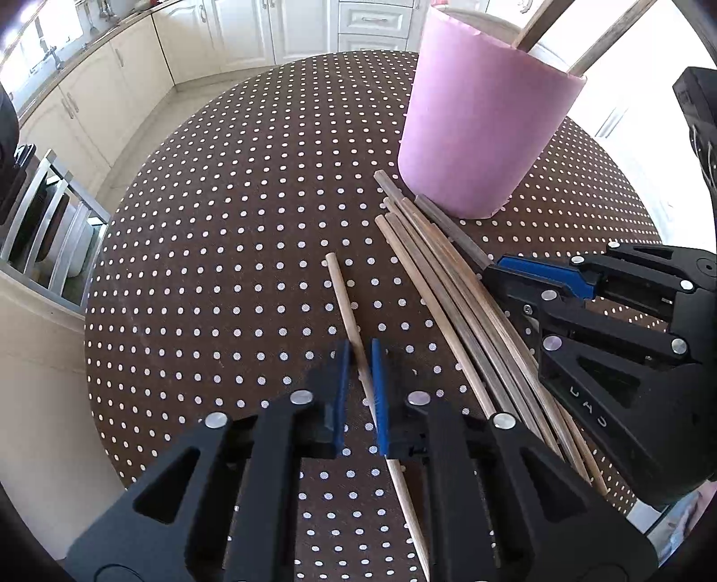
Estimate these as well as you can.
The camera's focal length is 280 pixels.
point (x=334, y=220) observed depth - 15.0 cm
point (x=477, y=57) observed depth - 6.9 cm
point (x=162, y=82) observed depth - 111.5 cm
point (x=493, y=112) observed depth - 8.6 cm
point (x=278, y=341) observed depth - 12.4 cm
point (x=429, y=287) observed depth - 13.2 cm
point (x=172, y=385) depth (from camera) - 11.0 cm
